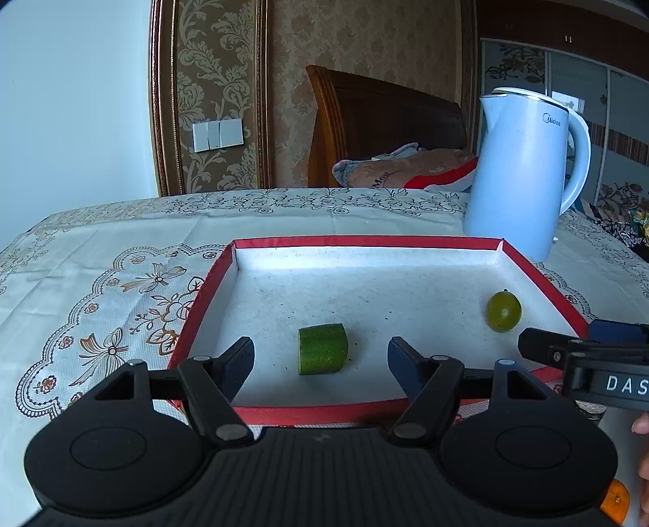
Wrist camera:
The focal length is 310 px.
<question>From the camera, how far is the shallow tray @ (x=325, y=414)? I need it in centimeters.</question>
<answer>14.6 centimeters</answer>
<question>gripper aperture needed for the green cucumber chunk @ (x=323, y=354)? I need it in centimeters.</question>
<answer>3.1 centimeters</answer>
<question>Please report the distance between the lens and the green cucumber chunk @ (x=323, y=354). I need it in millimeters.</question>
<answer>183 millimeters</answer>
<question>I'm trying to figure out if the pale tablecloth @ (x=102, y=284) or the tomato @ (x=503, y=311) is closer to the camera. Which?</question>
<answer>The tomato</answer>
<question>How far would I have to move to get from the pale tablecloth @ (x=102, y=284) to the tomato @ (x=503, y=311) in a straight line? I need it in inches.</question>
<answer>16.2 inches</answer>
